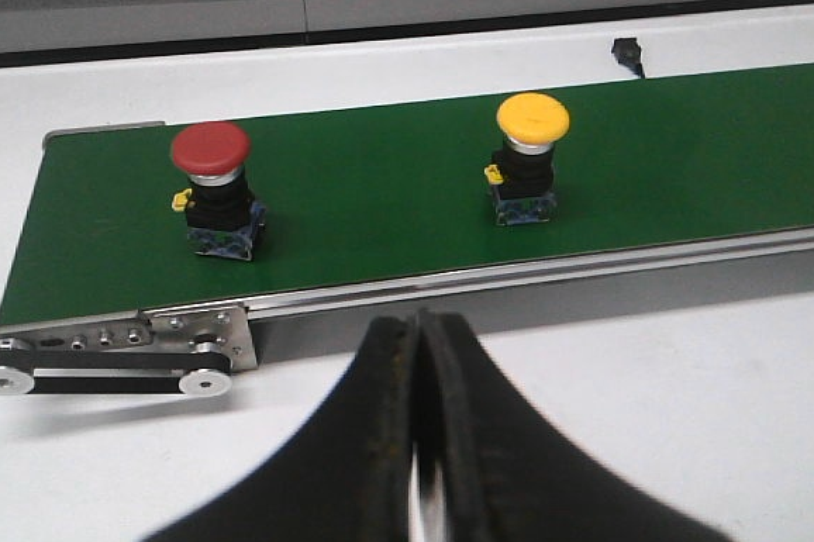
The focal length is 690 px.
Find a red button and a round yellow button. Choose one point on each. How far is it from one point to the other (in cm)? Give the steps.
Red button: at (210, 148), depth ≈ 35.2 cm
Round yellow button: at (530, 117), depth ≈ 37.5 cm
Gap in the image plane ≈ 16.8 cm
Depth gap = 37.5 - 35.2 = 2.3 cm
Distance = sqrt(gap in the image plane^2 + depth gap^2) = sqrt(16.8^2 + 2.3^2) = 17.0 cm
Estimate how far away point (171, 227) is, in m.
0.405
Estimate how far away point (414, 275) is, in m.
0.383
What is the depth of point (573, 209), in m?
0.414
